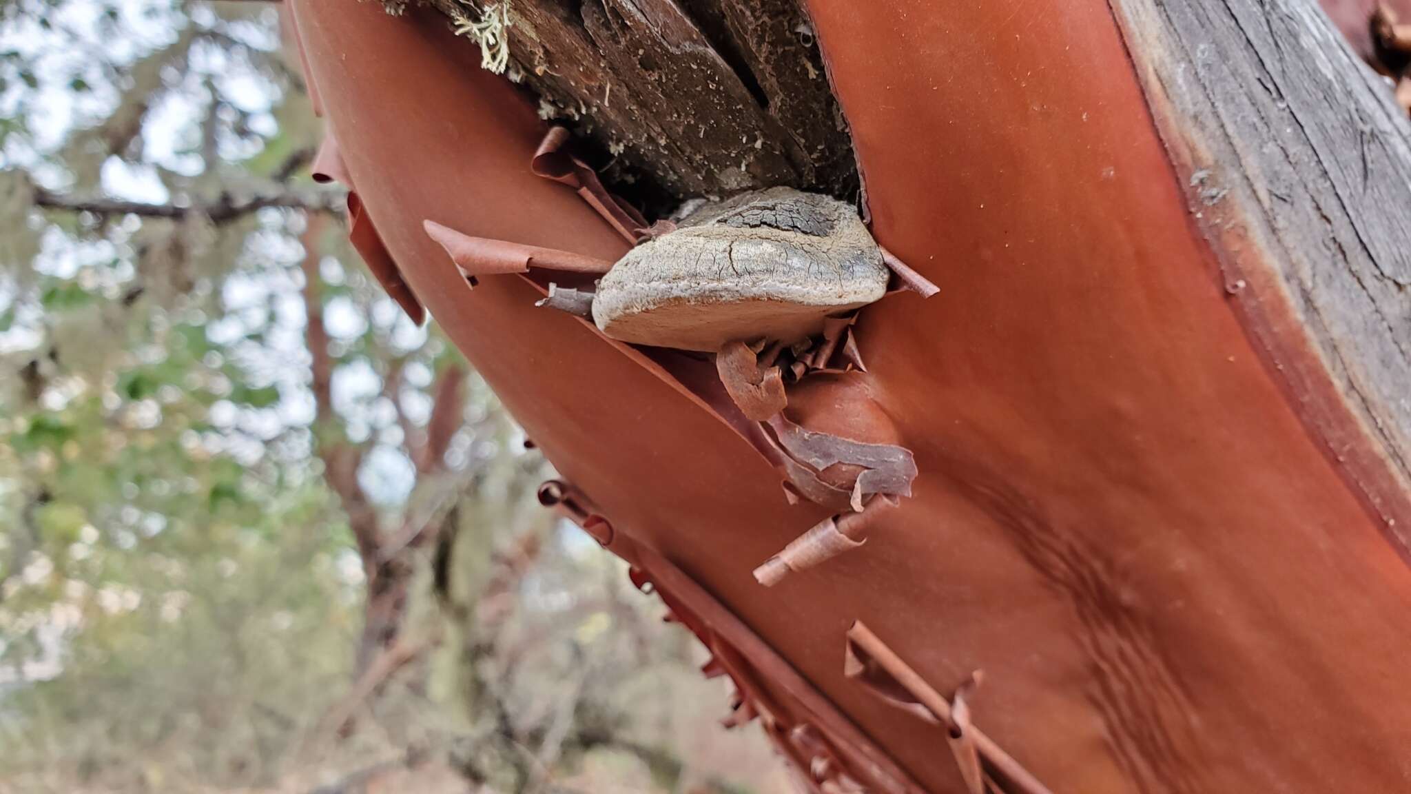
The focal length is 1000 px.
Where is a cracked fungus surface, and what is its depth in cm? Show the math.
Position in the image: (748, 265)
Edges: (599, 290), (875, 245)
Apparent size = √((875 − 599)² + (290 − 245)²) = 280 px
Actual size ≈ 7.0 cm
Depth = focal length × actual size / apparent size = 1000 × 7.0 / 280 = 25.0 cm
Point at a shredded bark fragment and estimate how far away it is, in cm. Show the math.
Position in the image: (507, 254)
Edges: (426, 233), (608, 269)
Apparent size = √((608 − 426)² + (269 − 233)²) = 186 px
Actual size ≈ 5.3 cm
Depth = focal length × actual size / apparent size = 1000 × 5.3 / 186 = 28.5 cm
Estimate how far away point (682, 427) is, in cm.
31.5
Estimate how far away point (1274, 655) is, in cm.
29.4
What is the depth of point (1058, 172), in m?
0.26
